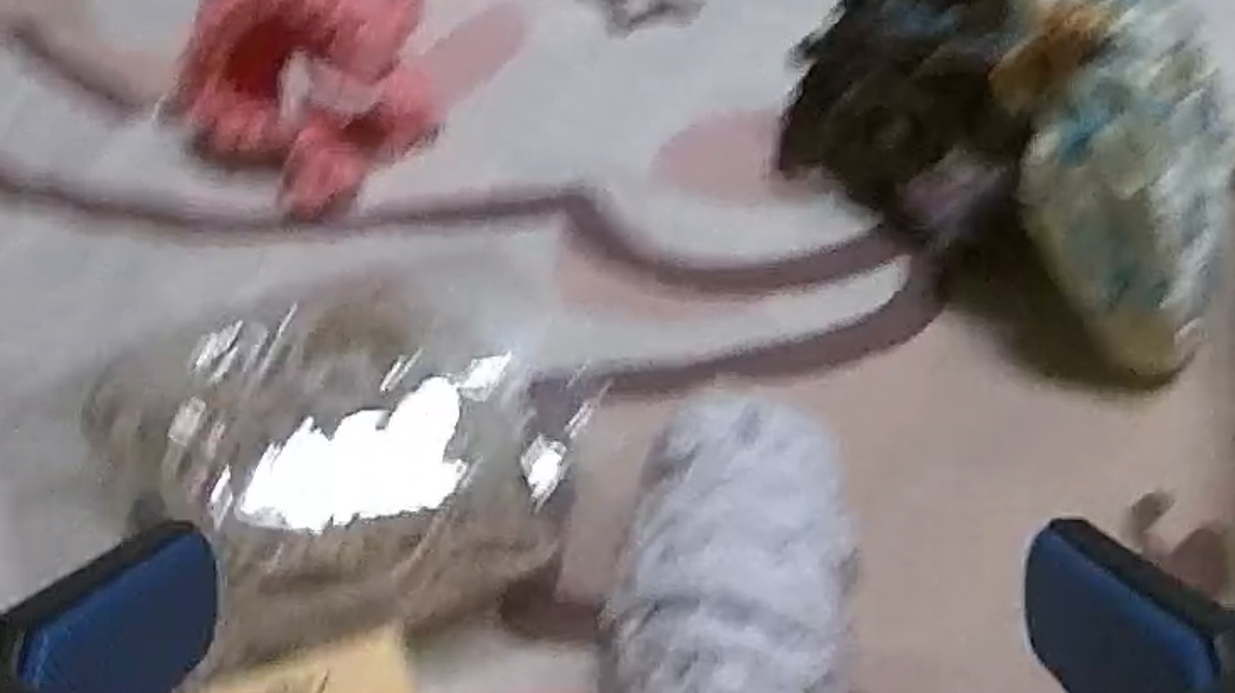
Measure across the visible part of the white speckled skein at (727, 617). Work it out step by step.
Physical size ≈ 4.5 cm
Endpoints: (600, 609), (850, 626)
Size in the image = √((850 - 600)² + (626 - 609)²) = 251 px
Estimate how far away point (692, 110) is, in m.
0.355
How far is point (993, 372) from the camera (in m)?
0.291
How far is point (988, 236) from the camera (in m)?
0.309
